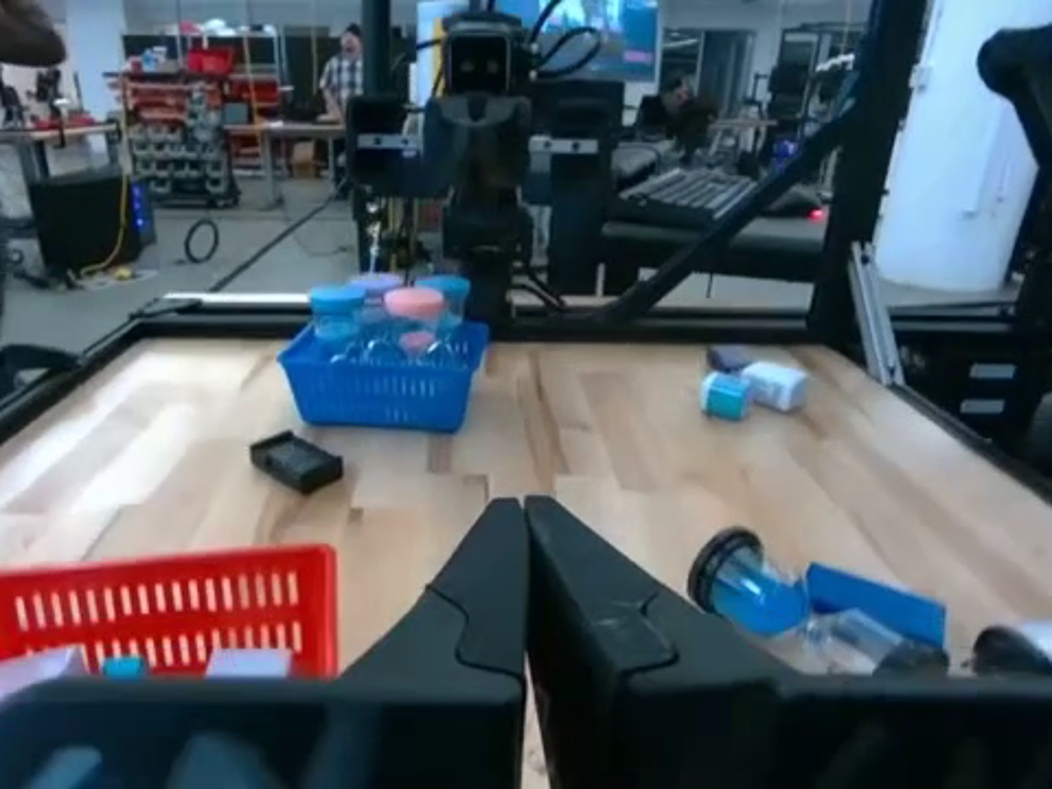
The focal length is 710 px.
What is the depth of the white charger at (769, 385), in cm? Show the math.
Actual size ≈ 4.8 cm
Endpoints: (745, 379), (804, 394)
Apparent size = √((804 - 745)² + (394 - 379)²) = 61 px
Distance from the camera = focal length × actual size / apparent size = 710 × 4.8 / 61 = 55.9 cm
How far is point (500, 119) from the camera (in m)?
0.466
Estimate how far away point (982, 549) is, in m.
0.409
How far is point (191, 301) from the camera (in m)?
0.800
